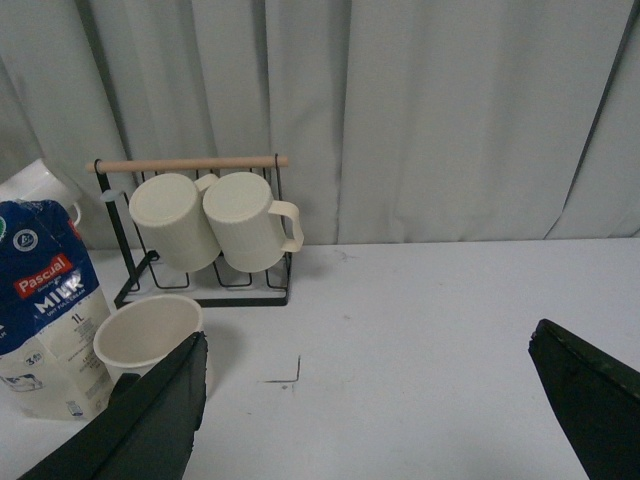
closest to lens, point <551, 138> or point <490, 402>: Point <490, 402>
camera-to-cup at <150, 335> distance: 41.9 centimetres
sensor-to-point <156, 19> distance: 45.1 centimetres
